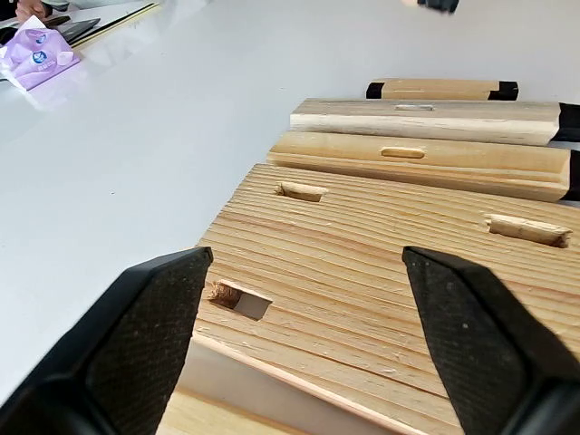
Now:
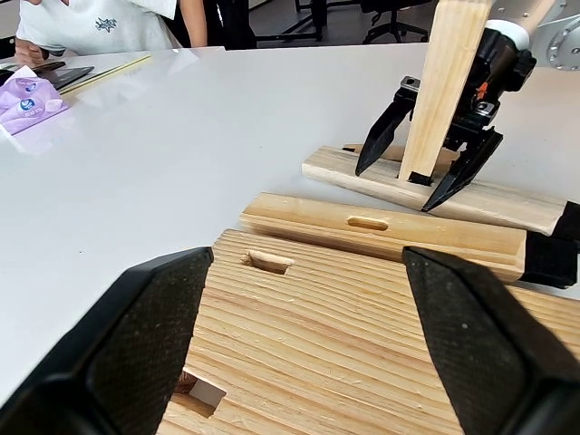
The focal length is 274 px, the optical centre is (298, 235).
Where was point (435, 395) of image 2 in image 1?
hidden
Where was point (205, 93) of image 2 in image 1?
[217, 38]
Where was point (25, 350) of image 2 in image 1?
[72, 280]
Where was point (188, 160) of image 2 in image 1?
[207, 105]
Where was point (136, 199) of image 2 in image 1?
[160, 144]
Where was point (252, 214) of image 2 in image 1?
[279, 152]
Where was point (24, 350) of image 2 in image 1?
[71, 280]
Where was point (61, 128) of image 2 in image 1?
[74, 81]
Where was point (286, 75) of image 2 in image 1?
[303, 14]
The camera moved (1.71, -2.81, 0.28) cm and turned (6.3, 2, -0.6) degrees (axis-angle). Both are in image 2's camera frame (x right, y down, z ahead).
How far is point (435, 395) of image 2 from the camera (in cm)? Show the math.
Same point in image 1: hidden, so can't triangulate
Depth by eye ≈ 12.7 cm
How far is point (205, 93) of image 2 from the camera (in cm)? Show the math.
Same point in image 1: (217, 38)
Lens distortion: small
Corrected for the turn = (217, 38) rotated by (-6.3, -2, 0.6) degrees = (214, 78)
Shift in y = 78 - 93 = -15 px
Pixels from centre = 78 - 235 = -157 px
Depth = (focal length × move down - pixels from centre × move ahead) / shift = (274 × (-2.81) - (-157) × 0.28) / (-15) = (-769.94 - (-43.96)) / (-15) = -725.98 / (-15) = 48.4 cm
